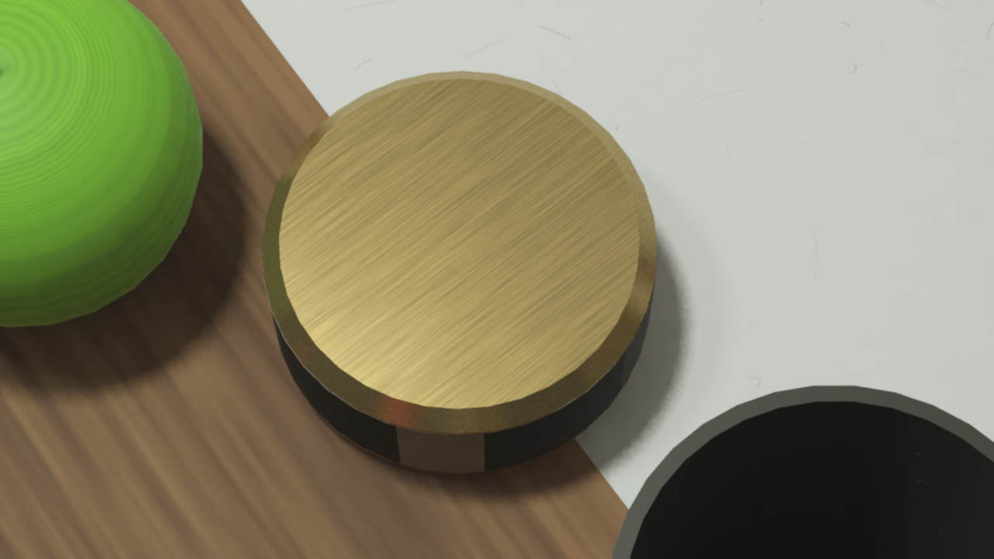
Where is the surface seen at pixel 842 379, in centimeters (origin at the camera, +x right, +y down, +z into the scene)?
(7.7, 2.2, 53.5)

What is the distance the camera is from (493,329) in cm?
50.1

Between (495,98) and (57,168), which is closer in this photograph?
(57,168)

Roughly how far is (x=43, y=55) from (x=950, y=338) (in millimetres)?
210

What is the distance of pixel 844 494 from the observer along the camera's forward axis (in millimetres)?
451

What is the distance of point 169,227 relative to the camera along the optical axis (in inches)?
20.01

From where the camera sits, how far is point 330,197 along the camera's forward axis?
513 mm

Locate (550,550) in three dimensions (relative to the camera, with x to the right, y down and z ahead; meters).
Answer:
(0.012, 0.059, 0.519)

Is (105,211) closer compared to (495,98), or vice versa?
(105,211)

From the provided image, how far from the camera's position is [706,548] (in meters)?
0.459

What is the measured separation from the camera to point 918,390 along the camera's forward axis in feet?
1.753

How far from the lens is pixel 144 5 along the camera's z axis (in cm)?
57.1

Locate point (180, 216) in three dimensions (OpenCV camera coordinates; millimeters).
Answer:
(-68, -14, 512)

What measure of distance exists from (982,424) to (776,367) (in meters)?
0.047

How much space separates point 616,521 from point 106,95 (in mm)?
143

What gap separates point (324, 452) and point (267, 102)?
8.8 centimetres

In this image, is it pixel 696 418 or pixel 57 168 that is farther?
pixel 696 418

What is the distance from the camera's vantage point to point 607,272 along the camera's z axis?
0.506m

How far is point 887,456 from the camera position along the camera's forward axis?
0.433 m

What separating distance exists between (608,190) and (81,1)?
11.8cm

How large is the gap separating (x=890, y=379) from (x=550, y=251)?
8.6 centimetres
